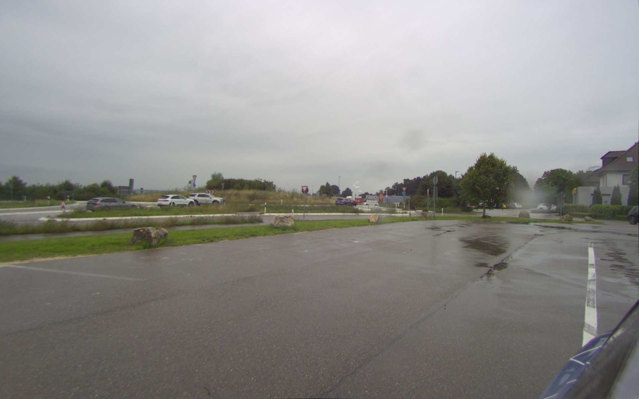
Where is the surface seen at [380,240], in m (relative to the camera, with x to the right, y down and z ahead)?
(2.02, 1.34, 10.21)

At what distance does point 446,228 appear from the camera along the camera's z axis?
1455cm

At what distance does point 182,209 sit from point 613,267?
35284mm

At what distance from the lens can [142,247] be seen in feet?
26.5

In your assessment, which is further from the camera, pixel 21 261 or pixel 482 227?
pixel 482 227

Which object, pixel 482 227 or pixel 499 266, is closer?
pixel 482 227

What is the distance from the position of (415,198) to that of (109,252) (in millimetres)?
59954

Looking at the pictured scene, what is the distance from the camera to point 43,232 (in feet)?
57.2

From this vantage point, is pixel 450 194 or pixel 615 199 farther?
pixel 450 194

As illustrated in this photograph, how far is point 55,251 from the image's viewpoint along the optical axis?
716 cm

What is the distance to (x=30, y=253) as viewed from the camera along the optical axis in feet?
23.1

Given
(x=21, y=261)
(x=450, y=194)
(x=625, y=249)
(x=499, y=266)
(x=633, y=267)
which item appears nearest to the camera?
(x=21, y=261)

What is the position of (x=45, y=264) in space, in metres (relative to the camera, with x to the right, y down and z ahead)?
(-4.90, 1.21, 6.00)

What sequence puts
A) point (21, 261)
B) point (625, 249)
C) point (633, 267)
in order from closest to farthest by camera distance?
1. point (21, 261)
2. point (633, 267)
3. point (625, 249)

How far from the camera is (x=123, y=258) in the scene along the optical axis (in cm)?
681

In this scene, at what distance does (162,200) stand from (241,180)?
1222 inches

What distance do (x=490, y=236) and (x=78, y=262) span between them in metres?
12.5

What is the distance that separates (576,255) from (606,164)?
63.8 meters

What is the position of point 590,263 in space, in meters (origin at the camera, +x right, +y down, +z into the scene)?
(6.11, 1.45, 7.33)

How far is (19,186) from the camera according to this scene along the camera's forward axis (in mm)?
71737

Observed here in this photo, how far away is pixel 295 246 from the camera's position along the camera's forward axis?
880 cm

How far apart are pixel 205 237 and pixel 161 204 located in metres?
26.9

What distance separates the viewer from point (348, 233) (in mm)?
11929
